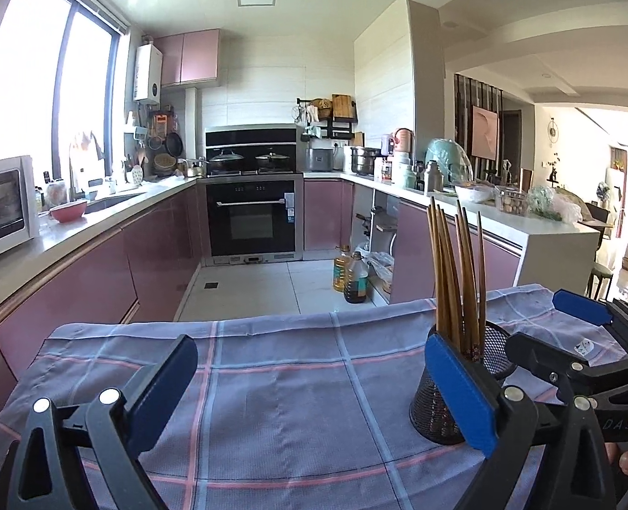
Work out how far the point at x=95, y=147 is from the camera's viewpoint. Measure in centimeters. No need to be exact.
Approximately 103 centimeters.
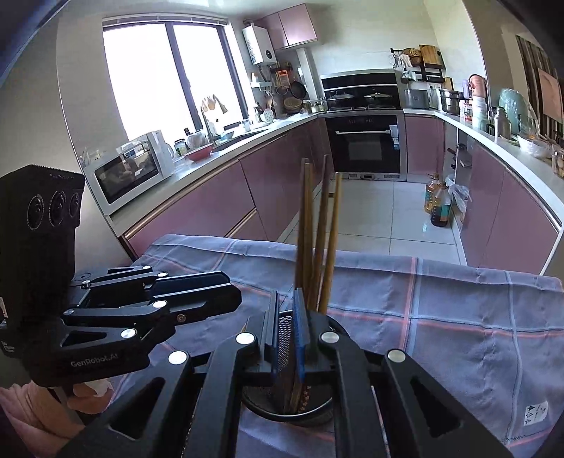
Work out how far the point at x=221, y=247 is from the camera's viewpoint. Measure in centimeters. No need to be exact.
Approximately 44 centimeters.
